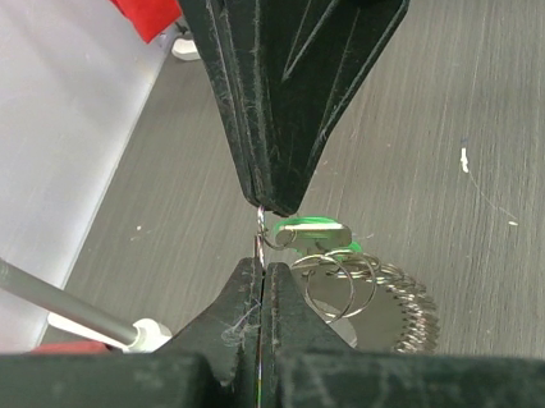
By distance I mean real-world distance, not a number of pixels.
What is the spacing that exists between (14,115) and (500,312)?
2.182ft

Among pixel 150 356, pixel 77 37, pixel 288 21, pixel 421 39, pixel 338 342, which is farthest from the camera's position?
pixel 77 37

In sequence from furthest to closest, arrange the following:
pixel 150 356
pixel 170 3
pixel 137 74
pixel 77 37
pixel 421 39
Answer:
pixel 137 74, pixel 77 37, pixel 170 3, pixel 421 39, pixel 150 356

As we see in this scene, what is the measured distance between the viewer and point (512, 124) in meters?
0.541

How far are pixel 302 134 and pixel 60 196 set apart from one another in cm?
71.0

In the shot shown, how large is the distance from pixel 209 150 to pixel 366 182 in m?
0.261

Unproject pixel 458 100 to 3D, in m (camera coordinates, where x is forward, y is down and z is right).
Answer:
(0.587, -0.121, 0.217)

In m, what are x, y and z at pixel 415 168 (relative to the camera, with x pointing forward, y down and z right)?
(0.571, -0.041, 0.162)

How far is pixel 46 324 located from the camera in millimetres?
727

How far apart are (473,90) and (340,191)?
0.632 ft

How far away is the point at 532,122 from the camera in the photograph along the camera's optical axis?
0.531 metres

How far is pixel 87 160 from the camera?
2.653 ft

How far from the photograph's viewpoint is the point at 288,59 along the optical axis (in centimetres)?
13.5

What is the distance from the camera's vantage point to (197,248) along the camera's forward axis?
0.664 meters

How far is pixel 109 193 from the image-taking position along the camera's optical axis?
80.7 centimetres

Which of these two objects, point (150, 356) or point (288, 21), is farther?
point (288, 21)

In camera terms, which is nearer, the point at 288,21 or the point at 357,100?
the point at 288,21

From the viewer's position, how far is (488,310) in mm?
464

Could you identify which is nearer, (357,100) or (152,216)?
(357,100)

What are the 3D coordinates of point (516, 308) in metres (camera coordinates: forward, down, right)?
(0.452, 0.095, 0.221)

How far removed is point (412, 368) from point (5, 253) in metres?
0.773

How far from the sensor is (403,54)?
659 mm

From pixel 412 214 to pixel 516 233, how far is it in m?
0.105
